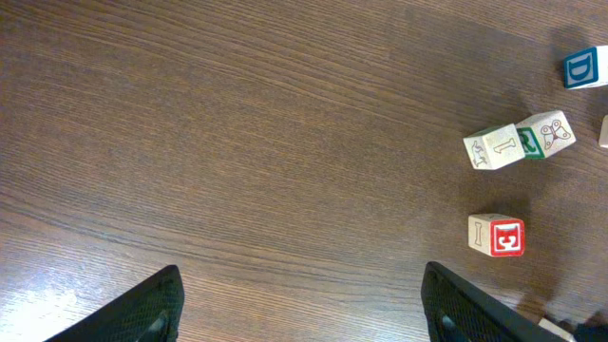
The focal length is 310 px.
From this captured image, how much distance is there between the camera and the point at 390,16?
0.28 m

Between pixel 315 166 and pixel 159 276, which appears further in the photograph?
pixel 315 166

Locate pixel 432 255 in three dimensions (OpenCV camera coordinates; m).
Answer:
(0.118, 0.077, 0.283)

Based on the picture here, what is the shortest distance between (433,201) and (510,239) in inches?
2.63

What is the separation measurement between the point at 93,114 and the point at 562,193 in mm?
431

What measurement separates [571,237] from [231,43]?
0.36 meters

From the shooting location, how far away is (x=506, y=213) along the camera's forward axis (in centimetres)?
28.7

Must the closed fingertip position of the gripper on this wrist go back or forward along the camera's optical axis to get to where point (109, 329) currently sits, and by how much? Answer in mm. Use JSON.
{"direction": "back", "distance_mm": 34}

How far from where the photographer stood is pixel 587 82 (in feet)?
0.87

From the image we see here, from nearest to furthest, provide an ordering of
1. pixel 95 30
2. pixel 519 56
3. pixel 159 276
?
pixel 159 276, pixel 95 30, pixel 519 56

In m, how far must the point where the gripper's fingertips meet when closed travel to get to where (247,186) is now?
0.18

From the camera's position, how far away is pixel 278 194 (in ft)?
0.89

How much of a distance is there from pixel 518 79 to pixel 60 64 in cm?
40.6

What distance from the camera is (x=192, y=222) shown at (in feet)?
0.88

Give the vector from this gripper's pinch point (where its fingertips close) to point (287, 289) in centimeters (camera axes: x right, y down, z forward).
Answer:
(-1.5, 7.1, 18.0)

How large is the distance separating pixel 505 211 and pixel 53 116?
411 mm

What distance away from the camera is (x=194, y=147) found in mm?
267

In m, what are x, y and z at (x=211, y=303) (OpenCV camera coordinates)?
(-0.083, 0.116, 0.271)

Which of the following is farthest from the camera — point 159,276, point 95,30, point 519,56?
point 519,56

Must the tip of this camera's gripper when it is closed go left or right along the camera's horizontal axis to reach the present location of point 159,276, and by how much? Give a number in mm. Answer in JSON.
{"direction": "left", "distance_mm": 38}

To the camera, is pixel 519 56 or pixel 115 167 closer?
pixel 115 167

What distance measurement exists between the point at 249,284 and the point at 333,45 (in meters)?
0.23

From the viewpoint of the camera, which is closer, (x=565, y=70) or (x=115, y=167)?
(x=115, y=167)

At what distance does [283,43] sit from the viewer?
26.9cm

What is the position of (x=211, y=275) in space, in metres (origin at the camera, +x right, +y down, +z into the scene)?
(-0.082, 0.092, 0.270)

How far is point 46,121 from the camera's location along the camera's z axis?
0.846 ft

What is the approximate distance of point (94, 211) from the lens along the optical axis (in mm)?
262
